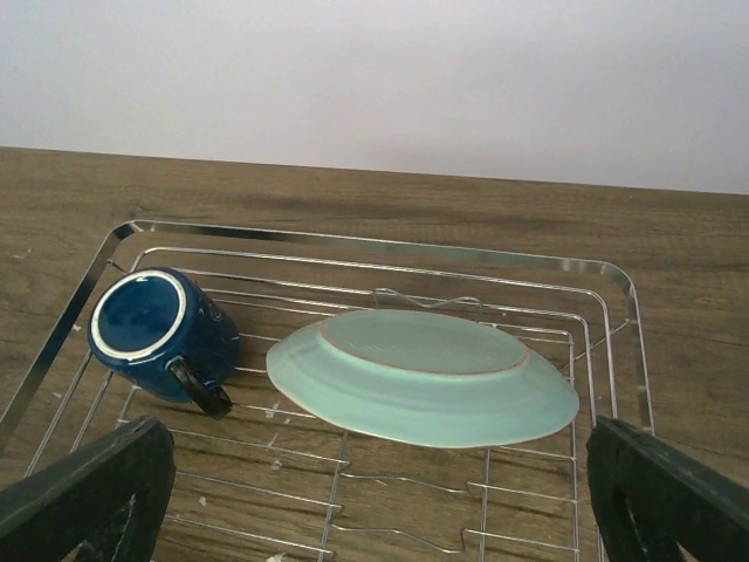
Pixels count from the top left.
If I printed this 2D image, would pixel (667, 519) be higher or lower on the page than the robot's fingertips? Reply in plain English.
Pixel (667, 519) is lower in the 2D image.
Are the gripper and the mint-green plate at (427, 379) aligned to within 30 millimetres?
no
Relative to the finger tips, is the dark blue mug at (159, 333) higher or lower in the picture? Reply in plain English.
The dark blue mug at (159, 333) is higher in the picture.
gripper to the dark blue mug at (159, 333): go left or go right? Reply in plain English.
The dark blue mug at (159, 333) lies to the gripper's left.
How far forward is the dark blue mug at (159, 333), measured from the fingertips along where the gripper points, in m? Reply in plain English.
Along the gripper's pointing direction, the dark blue mug at (159, 333) lies ahead of the fingertips by 0.201 metres.
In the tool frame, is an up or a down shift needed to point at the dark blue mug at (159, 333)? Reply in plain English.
In the gripper's frame, the vertical direction toward the dark blue mug at (159, 333) is down.
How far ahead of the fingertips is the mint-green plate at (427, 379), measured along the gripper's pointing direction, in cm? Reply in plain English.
To be level with the mint-green plate at (427, 379), the gripper must still advance 11.7 centimetres.
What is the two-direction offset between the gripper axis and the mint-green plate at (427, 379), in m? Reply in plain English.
Aligning the claw with the mint-green plate at (427, 379) in the gripper frame takes 0.025 metres to the right and 0.072 metres down.
